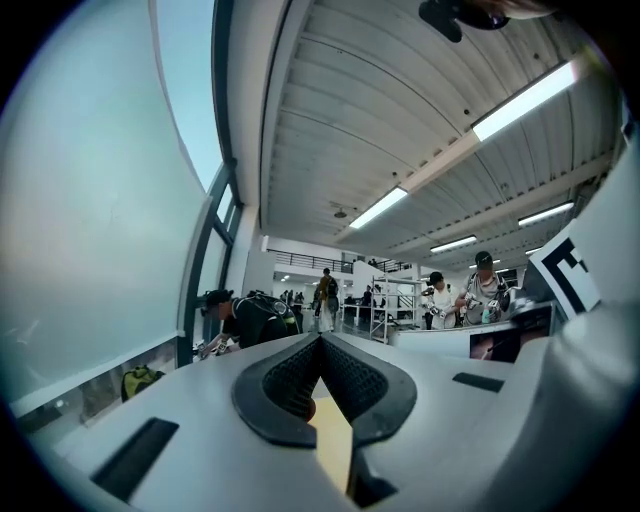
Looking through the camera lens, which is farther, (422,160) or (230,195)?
(230,195)

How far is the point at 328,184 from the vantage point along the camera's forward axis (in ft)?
6.934

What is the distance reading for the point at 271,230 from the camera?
3.535 m

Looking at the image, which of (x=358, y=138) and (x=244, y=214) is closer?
(x=358, y=138)

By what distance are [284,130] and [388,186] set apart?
61.89 inches

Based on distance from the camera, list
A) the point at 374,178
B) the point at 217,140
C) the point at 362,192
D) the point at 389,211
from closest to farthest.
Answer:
the point at 217,140 < the point at 374,178 < the point at 362,192 < the point at 389,211

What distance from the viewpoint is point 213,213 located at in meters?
1.196

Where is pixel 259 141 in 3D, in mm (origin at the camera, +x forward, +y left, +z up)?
(1204, 577, 1175)

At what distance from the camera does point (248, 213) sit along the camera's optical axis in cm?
223.1

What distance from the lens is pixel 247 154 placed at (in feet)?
4.345

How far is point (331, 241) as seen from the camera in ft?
12.764

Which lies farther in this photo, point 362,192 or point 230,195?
point 362,192

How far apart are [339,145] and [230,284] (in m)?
2.231

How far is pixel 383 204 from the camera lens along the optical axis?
186.1 centimetres

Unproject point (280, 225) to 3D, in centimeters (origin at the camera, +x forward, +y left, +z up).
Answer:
(353.9, 91.2, 85.3)

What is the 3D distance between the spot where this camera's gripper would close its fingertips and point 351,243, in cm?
419.5

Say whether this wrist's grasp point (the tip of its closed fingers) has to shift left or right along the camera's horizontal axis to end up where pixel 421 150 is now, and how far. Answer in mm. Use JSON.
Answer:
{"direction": "right", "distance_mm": 1166}

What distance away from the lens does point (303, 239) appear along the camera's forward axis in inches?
145.64

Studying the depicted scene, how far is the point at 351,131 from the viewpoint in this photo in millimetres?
1264

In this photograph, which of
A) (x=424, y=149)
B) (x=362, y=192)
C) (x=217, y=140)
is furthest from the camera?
(x=362, y=192)

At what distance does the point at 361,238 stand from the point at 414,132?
2.869m

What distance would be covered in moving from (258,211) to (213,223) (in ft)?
4.253

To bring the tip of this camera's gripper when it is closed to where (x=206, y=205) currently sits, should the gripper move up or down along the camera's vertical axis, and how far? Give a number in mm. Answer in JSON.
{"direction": "up", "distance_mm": 558}

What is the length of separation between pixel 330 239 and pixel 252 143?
2.923 m

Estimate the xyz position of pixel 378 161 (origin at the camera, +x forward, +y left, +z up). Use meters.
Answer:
(1.584, -0.737, 1.217)

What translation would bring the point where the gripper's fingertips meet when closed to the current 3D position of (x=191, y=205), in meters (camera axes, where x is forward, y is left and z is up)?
(0.821, 0.989, 0.483)

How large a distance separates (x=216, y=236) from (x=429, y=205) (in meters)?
3.271
